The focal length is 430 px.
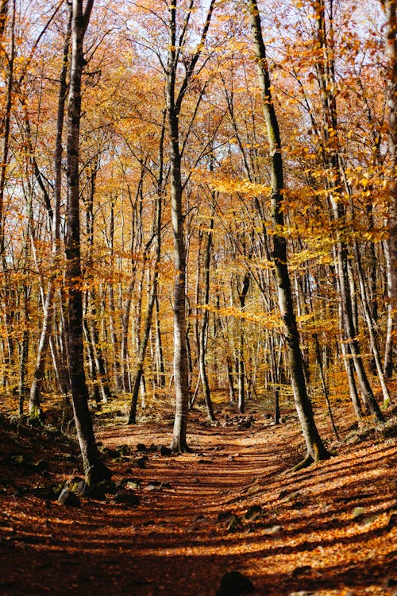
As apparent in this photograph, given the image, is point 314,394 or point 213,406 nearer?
point 314,394

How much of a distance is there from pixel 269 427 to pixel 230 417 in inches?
184

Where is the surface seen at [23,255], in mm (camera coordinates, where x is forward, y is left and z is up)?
(22656, 9276, 2251)

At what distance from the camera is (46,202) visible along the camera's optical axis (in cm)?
1616

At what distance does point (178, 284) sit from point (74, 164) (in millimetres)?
5359

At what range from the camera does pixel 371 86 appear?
426 inches

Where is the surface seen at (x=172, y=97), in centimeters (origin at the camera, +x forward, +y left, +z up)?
(1309, 79, 614)

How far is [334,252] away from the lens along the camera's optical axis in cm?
1140

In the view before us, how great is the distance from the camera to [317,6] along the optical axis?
6.23 m

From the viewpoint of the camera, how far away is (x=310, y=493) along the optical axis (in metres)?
6.79

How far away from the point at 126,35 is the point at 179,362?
431 inches

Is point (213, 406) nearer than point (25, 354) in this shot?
No

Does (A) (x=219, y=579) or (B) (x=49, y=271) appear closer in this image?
(A) (x=219, y=579)

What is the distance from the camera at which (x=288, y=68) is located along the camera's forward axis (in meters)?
8.42

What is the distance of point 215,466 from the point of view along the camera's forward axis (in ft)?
39.0

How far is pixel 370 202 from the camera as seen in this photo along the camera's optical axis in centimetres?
690

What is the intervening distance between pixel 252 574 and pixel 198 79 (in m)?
14.6

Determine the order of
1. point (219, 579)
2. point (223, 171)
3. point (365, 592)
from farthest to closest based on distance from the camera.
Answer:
point (223, 171)
point (219, 579)
point (365, 592)

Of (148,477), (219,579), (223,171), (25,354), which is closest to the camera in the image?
(219,579)

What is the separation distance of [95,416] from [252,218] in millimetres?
11948

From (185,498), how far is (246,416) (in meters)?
16.4

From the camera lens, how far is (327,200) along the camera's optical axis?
42.5 ft

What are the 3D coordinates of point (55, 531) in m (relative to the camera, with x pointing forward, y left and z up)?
(5.82, 1.95, -3.17)
